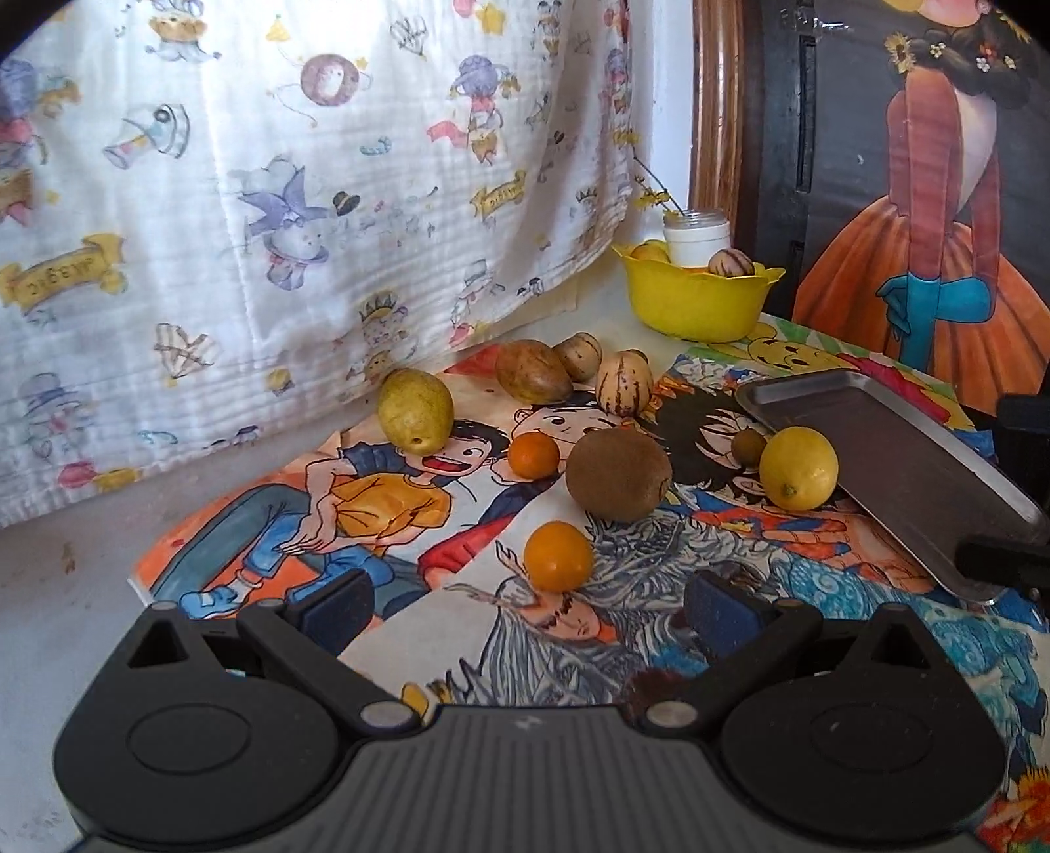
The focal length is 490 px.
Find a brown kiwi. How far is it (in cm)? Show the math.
Pixel: (617, 472)
Opposite edges: (573, 448), (661, 499)
Size in the image = sqrt((661 - 573)**2 + (499 - 448)**2) = 102 px
Physical size ~ 5.9 cm
Depth = focal length * physical size / size in the image = 490 * 5.9 / 102 = 28.3 cm
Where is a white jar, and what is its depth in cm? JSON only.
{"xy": [694, 235], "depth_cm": 49.7}
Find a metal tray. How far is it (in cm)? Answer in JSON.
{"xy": [905, 469], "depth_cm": 32.9}
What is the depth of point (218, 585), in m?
0.21
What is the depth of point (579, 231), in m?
0.48
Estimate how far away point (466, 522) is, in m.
0.28
